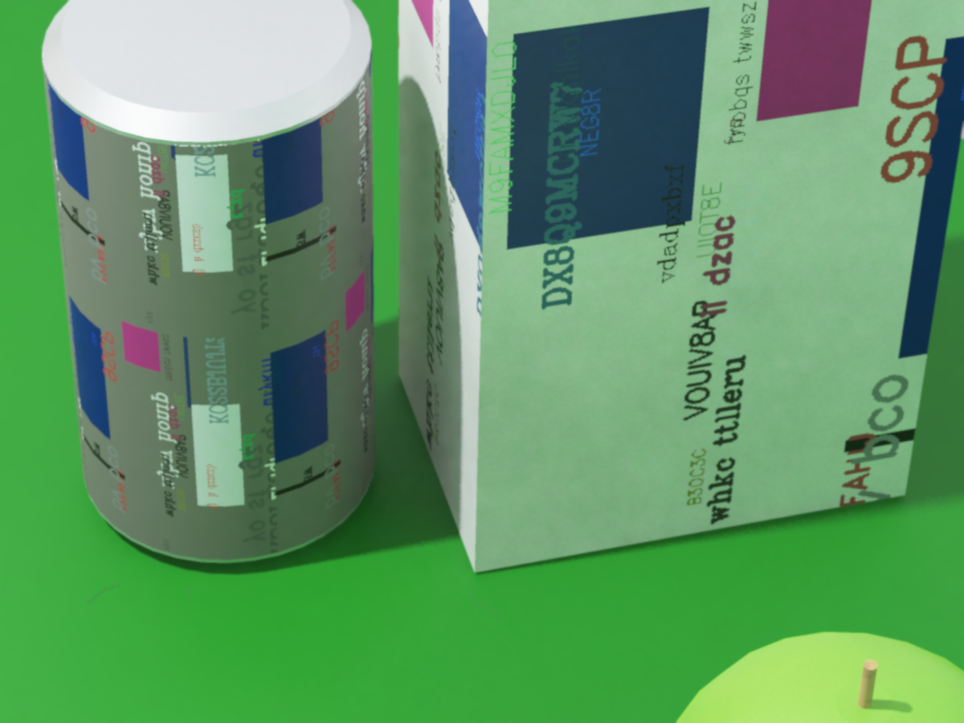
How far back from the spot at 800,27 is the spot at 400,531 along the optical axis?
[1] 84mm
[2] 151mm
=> 1
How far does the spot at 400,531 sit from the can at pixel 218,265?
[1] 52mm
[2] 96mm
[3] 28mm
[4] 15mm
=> 2
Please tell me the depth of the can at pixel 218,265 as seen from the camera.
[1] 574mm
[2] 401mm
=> 1
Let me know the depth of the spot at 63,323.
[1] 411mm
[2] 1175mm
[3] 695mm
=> 3
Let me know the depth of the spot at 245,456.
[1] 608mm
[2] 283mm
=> 1
